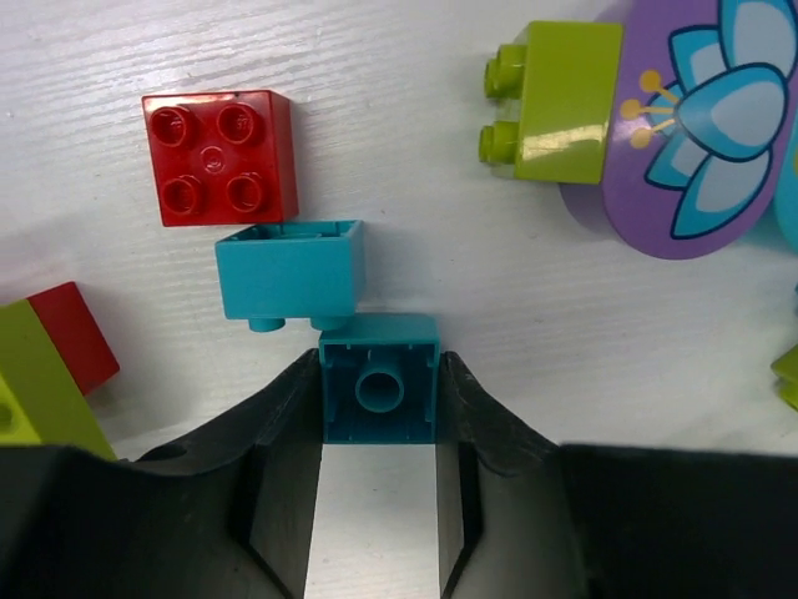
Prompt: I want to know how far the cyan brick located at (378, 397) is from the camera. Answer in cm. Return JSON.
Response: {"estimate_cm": 13.5}

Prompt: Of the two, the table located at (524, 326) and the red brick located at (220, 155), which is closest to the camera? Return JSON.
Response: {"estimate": "red brick"}

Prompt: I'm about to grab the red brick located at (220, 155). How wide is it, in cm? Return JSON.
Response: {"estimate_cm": 3.4}

